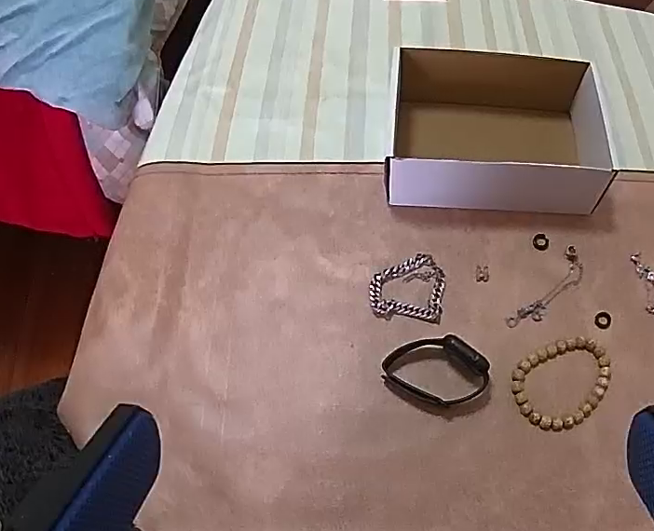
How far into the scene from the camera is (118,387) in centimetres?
42.5

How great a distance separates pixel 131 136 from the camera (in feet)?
2.052

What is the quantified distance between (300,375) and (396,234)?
0.454ft

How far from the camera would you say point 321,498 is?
38.1 cm

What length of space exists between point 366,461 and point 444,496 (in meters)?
0.061

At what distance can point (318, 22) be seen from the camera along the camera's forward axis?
578mm

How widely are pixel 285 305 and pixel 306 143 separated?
0.154m

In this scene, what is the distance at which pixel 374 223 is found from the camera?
0.469 metres

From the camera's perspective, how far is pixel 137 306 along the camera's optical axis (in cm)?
45.3

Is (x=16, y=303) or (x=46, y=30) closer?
(x=46, y=30)

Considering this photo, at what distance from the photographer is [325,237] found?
0.467 metres

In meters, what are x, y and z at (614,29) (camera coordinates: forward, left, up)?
(0.549, -0.322, 0.269)

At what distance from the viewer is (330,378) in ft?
1.371

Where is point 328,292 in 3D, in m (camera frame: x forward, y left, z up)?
(0.446, -0.001, -0.021)

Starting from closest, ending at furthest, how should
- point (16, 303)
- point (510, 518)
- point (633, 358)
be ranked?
point (510, 518) < point (633, 358) < point (16, 303)

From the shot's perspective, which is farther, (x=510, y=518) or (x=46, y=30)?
(x=46, y=30)

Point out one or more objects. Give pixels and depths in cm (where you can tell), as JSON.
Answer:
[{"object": "pink cloth", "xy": [238, 356], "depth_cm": 43.0}, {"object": "open box", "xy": [498, 132], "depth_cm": 49.5}, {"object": "wooden bead bracelet", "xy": [561, 386]}]

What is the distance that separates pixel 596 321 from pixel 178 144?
402mm
